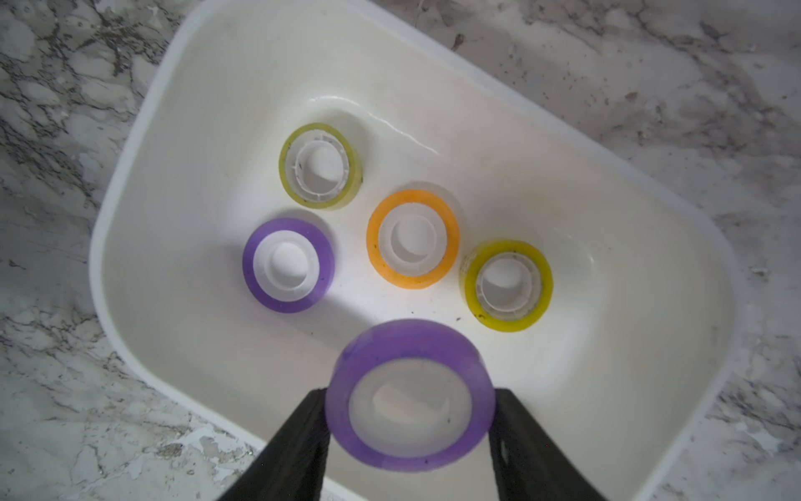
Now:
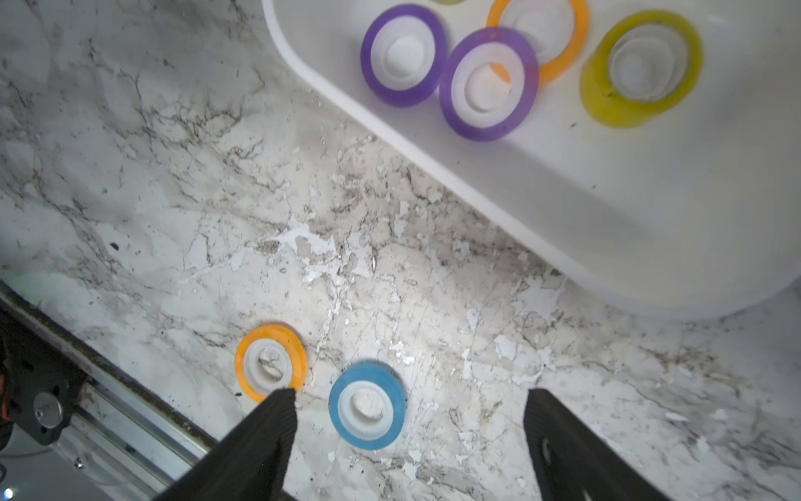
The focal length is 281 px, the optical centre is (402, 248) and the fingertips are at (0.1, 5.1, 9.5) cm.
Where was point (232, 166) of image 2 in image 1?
[115, 372]
